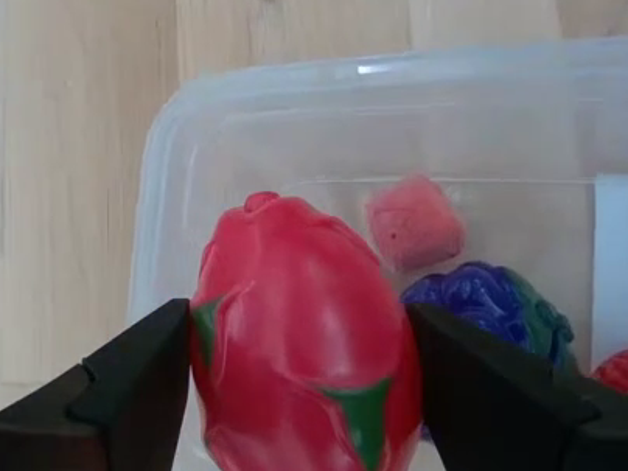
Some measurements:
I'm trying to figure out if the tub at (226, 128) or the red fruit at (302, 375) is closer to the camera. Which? red fruit
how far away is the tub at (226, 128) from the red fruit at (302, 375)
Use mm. 121
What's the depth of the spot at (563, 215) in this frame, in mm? 166
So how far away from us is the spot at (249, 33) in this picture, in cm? 20
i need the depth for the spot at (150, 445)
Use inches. 3
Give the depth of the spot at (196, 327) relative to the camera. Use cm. 9
